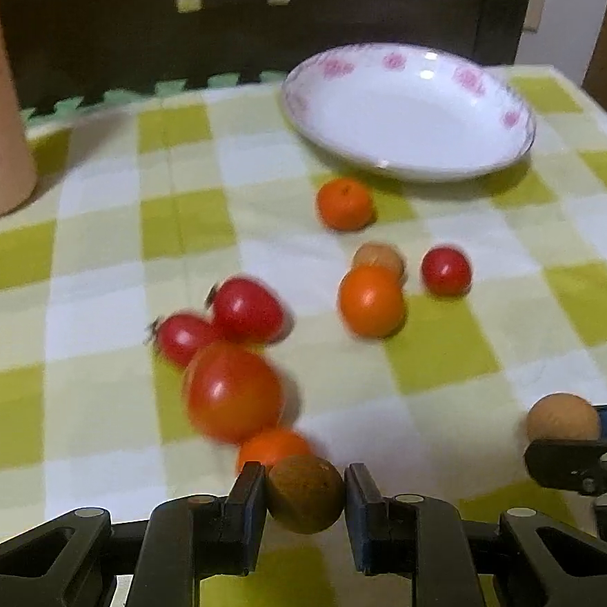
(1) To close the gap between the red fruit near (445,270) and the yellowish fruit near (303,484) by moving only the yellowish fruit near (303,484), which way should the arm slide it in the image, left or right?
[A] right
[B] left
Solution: A
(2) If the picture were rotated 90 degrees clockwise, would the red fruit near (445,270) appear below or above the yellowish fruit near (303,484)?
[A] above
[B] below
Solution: B
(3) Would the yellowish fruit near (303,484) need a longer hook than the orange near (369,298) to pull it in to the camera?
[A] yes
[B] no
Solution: B
